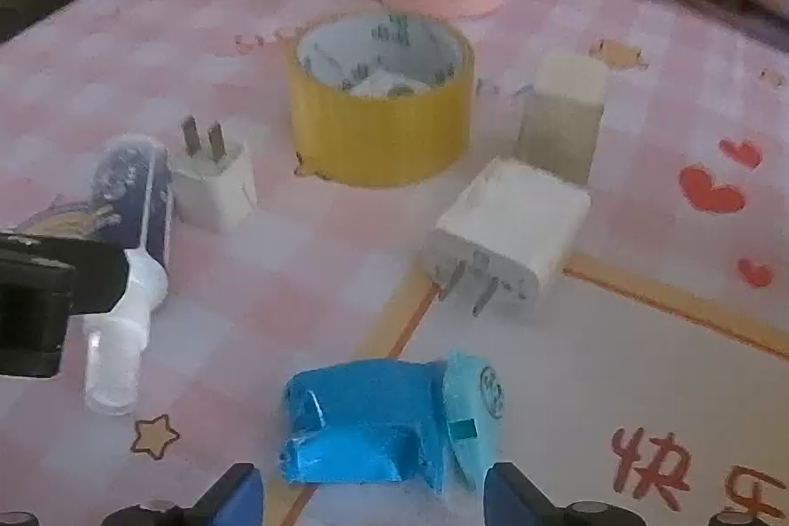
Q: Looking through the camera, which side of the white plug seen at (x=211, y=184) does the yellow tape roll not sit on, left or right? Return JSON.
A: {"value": "left"}
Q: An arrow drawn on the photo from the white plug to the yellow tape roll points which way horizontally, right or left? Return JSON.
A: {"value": "right"}
